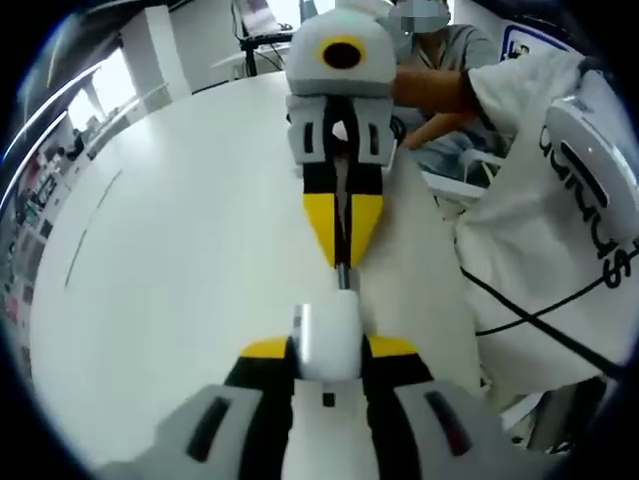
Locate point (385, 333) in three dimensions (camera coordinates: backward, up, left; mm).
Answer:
(-126, -63, -42)

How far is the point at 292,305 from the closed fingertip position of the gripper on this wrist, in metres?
0.026

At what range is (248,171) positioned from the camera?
22.3 cm

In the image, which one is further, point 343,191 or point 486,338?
point 486,338

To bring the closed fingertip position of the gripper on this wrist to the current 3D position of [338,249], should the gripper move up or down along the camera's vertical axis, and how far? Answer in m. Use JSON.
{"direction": "up", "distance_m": 0.044}

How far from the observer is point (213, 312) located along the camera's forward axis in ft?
0.456

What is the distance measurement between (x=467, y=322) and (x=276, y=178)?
0.222 m

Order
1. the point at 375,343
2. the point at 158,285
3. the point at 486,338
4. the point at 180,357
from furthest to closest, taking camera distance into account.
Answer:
the point at 486,338 > the point at 158,285 > the point at 180,357 > the point at 375,343

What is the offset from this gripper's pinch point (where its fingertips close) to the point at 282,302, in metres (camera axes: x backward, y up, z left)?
(-0.018, 0.005, 0.027)

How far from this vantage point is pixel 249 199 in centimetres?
19.9

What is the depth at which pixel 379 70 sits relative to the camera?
0.105 metres

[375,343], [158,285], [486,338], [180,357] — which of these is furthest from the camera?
[486,338]

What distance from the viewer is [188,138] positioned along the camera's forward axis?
0.303 metres

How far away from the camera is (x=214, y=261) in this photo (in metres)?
0.163

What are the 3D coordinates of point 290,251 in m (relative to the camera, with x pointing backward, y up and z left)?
(-0.164, -0.010, 0.026)

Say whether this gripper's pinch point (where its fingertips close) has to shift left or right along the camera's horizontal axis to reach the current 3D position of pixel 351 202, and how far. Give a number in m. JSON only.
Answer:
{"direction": "right", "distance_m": 0.021}

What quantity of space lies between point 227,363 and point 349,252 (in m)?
0.117

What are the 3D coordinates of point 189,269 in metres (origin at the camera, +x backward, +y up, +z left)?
(-0.160, -0.027, 0.120)

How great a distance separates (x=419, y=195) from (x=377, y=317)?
0.411 feet

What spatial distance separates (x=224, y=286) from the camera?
151mm

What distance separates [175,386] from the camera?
10.3 cm

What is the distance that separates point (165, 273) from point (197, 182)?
0.123 m

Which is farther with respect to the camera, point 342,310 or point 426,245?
point 426,245

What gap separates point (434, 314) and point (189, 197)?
0.273 m

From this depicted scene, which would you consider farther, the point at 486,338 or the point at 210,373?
the point at 486,338

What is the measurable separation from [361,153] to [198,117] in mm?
444

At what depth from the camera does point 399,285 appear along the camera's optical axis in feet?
0.472
